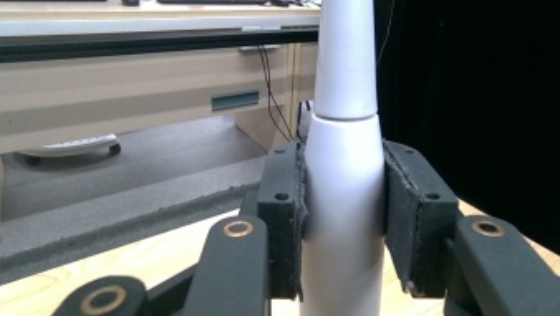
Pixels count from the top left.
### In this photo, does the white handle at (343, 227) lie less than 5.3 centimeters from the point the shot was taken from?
nope

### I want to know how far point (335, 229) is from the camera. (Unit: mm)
94 millimeters from the camera.

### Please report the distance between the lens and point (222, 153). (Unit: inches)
Its depth is about 77.3 inches.

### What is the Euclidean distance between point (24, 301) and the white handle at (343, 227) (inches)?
About 15.4 inches apart.

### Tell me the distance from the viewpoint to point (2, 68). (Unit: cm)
Roughly 111.0 centimeters from the viewpoint.

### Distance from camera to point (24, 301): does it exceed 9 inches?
yep

